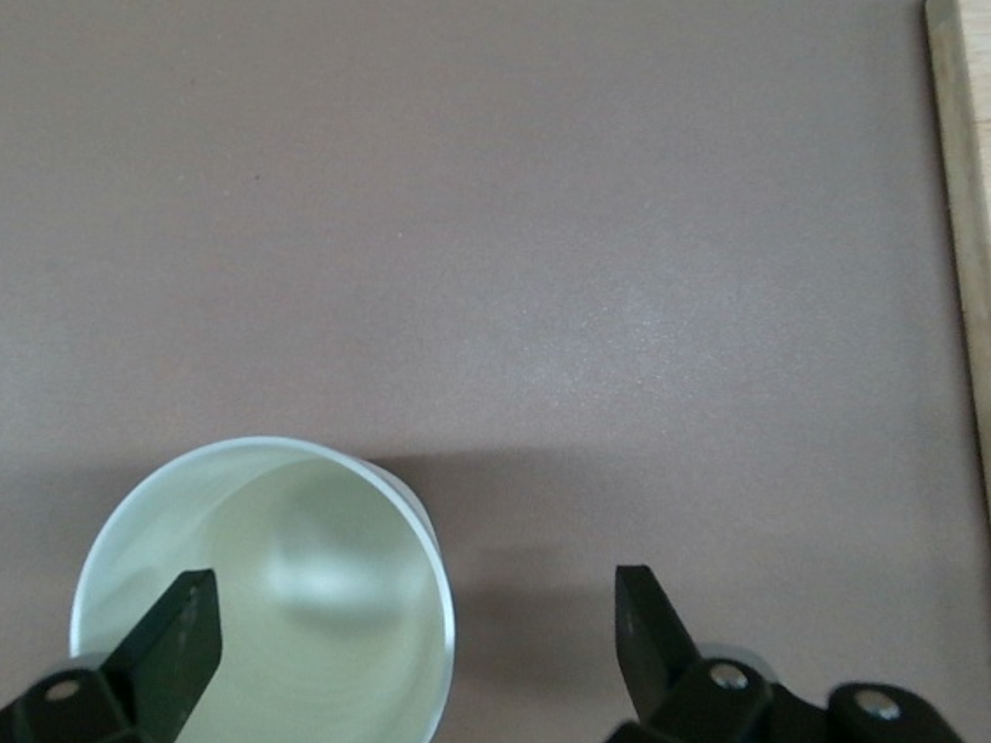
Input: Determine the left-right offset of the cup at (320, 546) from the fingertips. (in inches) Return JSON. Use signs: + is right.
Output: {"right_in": -1.3}
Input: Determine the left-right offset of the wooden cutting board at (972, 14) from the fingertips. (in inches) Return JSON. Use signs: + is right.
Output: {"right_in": 6.7}
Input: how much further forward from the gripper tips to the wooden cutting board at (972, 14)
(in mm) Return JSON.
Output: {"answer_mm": 62}
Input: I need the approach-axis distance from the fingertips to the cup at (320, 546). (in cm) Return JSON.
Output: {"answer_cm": 4.5}
